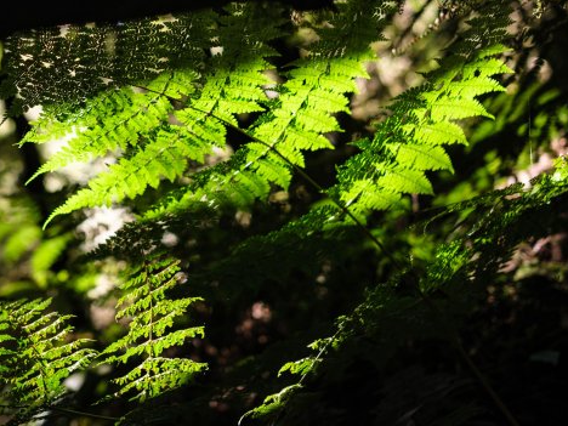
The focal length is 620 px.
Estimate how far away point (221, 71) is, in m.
0.599
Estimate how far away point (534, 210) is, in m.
0.551
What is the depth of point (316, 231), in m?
0.637
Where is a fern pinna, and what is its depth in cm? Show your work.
Location: (153, 330)
Edges: (152, 396), (154, 256)
Apparent span = sqrt((154 - 152)^2 + (396 - 256)^2) = 140 px
Physical span ≈ 14.0 cm
Distance from the camera = focal length * physical span / apparent span = 620 * 14.0 / 140 = 62.0 cm
